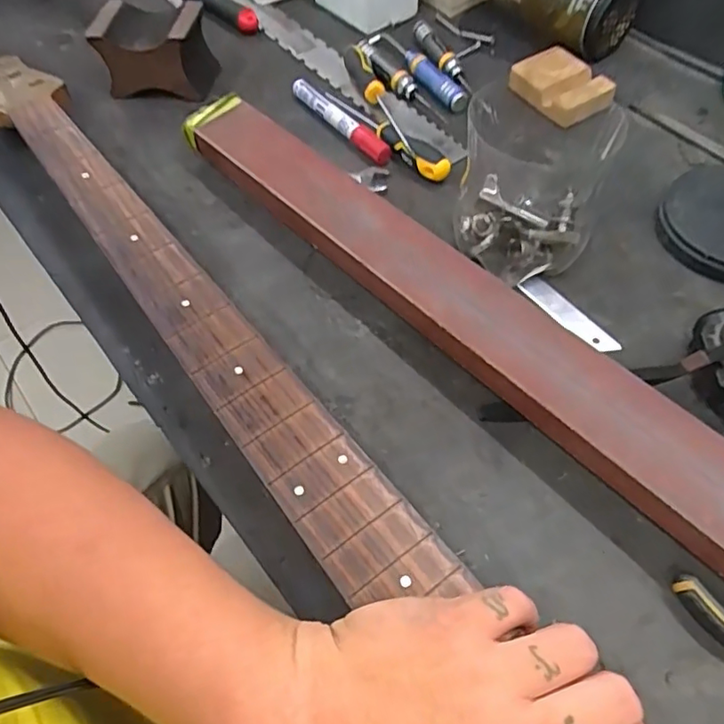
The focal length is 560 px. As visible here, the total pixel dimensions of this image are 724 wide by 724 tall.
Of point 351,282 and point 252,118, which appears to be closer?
point 351,282

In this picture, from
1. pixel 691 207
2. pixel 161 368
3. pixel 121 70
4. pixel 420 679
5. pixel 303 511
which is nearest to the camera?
pixel 420 679

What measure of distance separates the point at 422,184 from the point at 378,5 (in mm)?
237

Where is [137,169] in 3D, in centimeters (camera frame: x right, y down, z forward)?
(-19.9, -16.9, 50.7)

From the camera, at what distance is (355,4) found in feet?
1.933

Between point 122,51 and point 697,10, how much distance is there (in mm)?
512

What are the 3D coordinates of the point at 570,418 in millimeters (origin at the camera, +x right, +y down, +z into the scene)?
(114, 31, 306)

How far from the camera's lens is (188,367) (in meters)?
0.339

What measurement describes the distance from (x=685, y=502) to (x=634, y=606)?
62mm

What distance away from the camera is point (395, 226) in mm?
395

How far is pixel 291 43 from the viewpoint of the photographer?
0.605 metres

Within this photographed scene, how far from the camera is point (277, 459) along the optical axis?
0.306 meters

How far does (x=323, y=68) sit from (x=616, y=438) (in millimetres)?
452

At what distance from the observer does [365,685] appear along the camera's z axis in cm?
22.3

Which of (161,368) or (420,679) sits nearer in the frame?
(420,679)

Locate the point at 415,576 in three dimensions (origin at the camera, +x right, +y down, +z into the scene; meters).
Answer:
(0.026, 0.106, 0.271)

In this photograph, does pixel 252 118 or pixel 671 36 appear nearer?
pixel 252 118

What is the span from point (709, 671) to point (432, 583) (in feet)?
0.472

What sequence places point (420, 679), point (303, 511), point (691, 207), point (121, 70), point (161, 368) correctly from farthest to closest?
point (121, 70) → point (691, 207) → point (161, 368) → point (303, 511) → point (420, 679)

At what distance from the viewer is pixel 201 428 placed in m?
0.359

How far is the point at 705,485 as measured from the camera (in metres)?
0.275

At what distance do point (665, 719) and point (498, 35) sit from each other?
1.908 ft

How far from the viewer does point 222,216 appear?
45.8 cm
